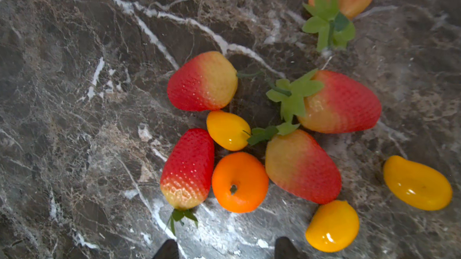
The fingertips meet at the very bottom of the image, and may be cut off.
Input: lateral/vertical alignment correction for the strawberry at 302,170
In metres, please.
Output: You point straight at the strawberry at 302,170 after moving 0.051 meters to the right and 0.010 meters up.
Input: What distance is the free tangerine at 240,178 from the robot's fingertips, in metres?
Output: The free tangerine at 240,178 lies roughly 0.051 meters from the fingertips.
Input: How far is the strawberry at 302,170 beyond where the jaws currently end, along the gripper axis, in metres?
Output: Moving straight along its axis, the tool tip reaches the level of the strawberry at 302,170 after 0.045 meters.
